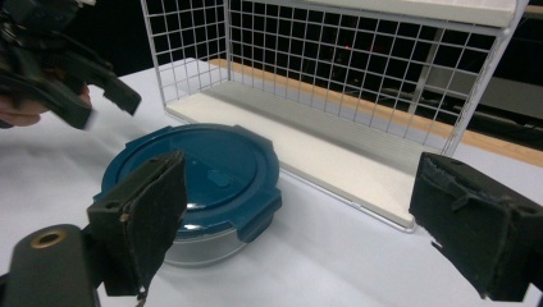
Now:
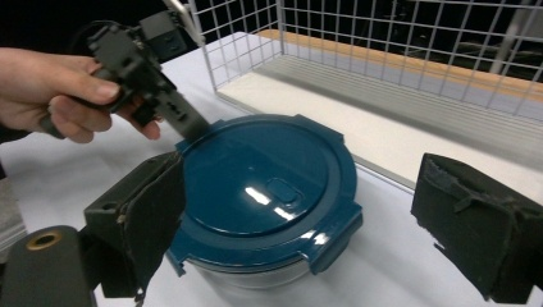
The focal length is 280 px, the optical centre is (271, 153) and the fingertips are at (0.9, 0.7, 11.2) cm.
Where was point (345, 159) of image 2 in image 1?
[272, 159]
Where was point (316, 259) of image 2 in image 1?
[243, 226]
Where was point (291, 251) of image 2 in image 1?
[222, 220]
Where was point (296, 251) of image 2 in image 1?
[226, 220]
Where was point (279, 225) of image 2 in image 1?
[214, 203]
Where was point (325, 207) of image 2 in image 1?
[253, 191]
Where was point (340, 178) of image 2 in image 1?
[266, 172]
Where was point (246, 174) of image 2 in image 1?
[190, 166]
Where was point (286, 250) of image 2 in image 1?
[218, 219]
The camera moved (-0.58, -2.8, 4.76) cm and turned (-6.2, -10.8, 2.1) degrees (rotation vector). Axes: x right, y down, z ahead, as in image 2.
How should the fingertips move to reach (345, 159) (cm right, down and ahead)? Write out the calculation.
In image 1: (272, 159)
Lens distortion: small
Corrected for the turn = (272, 159) rotated by (6.2, 10.8, -2.1) degrees = (325, 127)
Disparity in y = 127 − 159 = -32 px
Pixels from centre = 127 − 153 = -26 px
Depth = (focal length × move down − pixels from centre × move ahead) / disparity = (280 × (-2.8) − (-26) × 4.76) / (-32) = (-784 − (-123.76)) / (-32) = -660.24 / (-32) = 20.6 cm
Right of the camera = (x − centre x) × depth / focal length = (345 − 271) × 20.6 / 280 = 5.4 cm
Down from the camera = (y − centre y) × depth / focal length = (159 − 153) × 20.6 / 280 = 0.4 cm
From the fingertips = (right, down, depth) − fingertips = (5.4, 0.4, 20.6) − (0.9, 0.7, 11.2) = (4.5, -0.3, 9.4) cm
Between the fingers? no
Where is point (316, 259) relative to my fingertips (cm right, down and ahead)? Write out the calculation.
In image 1: (243, 226)
Lens distortion: small
Corrected for the turn = (243, 226) rotated by (6.2, 10.8, -2.1) degrees = (298, 194)
Disparity in y = 194 − 259 = -65 px
Pixels from centre = 194 − 153 = 41 px
Depth = (focal length × move down − pixels from centre × move ahead) / disparity = (280 × (-2.8) − 41 × 4.76) / (-65) = (-784 − 195.16) / (-65) = -979.16 / (-65) = 15.1 cm
Right of the camera = (x − centre x) × depth / focal length = (316 − 271) × 15.1 / 280 = 2.4 cm
Down from the camera = (y − centre y) × depth / focal length = (259 − 153) × 15.1 / 280 = 5.7 cm
From the fingertips = (right, down, depth) − fingertips = (2.4, 5.7, 15.1) − (0.9, 0.7, 11.2) = (1.5, 5.0, 3.9) cm
Between the fingers? no
